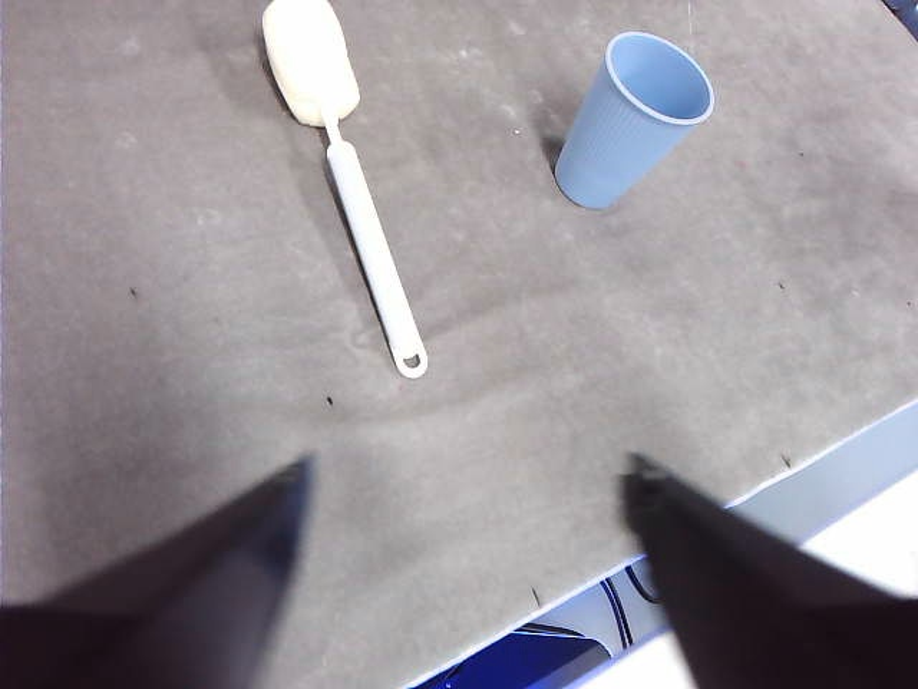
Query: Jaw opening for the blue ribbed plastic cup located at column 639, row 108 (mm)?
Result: Roughly 70 mm.
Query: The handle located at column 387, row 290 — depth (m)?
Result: The camera is 0.396 m from the handle located at column 387, row 290.
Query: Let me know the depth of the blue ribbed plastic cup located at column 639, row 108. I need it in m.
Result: It's 0.414 m away.
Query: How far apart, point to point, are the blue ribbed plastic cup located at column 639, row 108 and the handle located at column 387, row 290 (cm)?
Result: Best guess: 19.7 cm.
